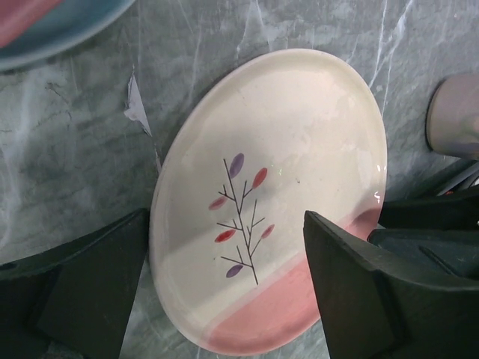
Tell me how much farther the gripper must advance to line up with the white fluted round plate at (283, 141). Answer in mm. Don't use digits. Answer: fifty-seven millimetres
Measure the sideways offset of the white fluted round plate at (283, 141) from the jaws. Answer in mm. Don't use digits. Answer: right by thirty-four millimetres
